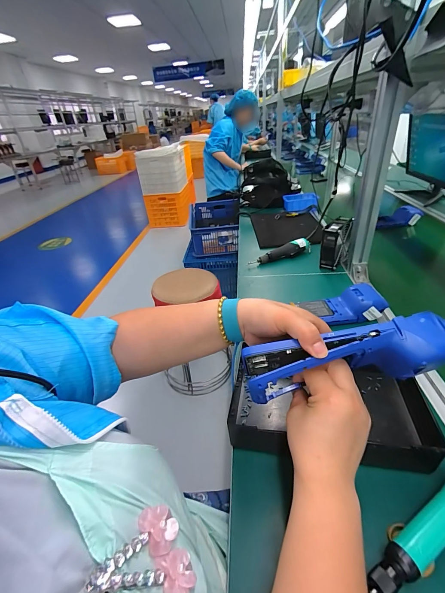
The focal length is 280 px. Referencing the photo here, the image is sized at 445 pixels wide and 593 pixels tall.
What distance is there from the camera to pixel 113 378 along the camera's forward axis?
0.379 meters

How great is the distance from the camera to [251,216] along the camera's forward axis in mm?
1258

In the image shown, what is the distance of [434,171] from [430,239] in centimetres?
96.0

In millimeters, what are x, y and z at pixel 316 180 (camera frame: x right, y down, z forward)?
(593, -734, 1790)

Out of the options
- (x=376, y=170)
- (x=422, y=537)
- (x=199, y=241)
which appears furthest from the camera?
(x=199, y=241)

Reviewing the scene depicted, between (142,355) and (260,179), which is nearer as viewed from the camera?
(142,355)

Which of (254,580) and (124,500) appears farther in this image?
(254,580)

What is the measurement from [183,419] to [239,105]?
2.206 metres

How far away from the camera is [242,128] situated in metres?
2.541

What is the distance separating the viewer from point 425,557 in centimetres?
26.8

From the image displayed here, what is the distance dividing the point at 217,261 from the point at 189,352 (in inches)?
56.62

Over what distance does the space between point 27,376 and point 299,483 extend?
0.866 feet

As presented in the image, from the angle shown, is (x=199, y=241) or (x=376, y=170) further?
(x=199, y=241)

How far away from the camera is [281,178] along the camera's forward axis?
1317mm

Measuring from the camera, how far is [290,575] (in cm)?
22.4

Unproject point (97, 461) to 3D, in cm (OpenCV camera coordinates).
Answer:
(-11.5, 15.2, 26.0)

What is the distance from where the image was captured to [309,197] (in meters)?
1.253

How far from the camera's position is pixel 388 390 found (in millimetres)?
446

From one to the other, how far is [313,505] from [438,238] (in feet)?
3.748

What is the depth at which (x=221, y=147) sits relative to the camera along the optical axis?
213.0cm

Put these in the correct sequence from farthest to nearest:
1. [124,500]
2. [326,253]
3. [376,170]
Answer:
[326,253] → [376,170] → [124,500]

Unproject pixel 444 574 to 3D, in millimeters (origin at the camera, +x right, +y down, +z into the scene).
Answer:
(216, 271, 276)

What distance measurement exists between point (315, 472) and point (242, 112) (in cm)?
260.5
